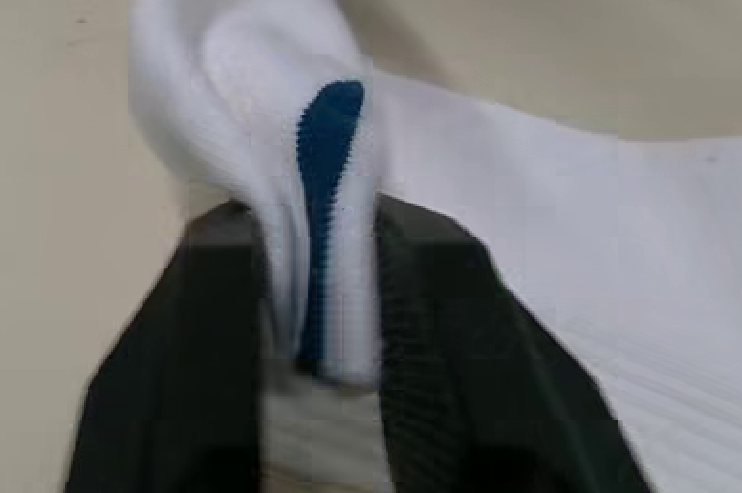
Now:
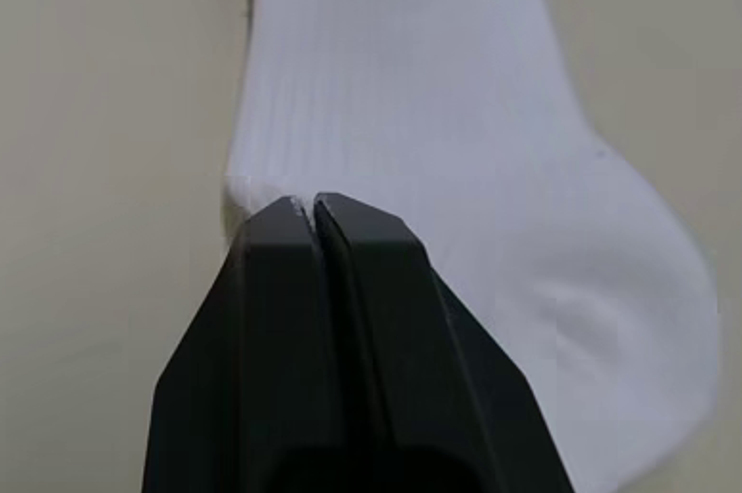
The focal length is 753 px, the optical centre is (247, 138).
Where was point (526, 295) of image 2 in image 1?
out of view
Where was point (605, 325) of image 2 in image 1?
out of view
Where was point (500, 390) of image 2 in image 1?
on the gripper
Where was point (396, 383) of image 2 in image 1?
on the gripper
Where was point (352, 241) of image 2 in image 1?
on the gripper
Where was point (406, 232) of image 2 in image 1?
on the gripper
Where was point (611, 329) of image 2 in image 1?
out of view
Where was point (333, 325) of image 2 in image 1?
on the gripper
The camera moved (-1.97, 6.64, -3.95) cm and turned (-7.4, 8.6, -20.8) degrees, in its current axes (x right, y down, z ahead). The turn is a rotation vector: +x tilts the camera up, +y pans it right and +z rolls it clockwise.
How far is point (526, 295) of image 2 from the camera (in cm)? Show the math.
In image 1: out of view, so can't triangulate
Depth by eye ≈ 13.3 cm
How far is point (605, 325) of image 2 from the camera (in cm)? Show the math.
In image 1: out of view, so can't triangulate
Depth by eye ≈ 13.4 cm
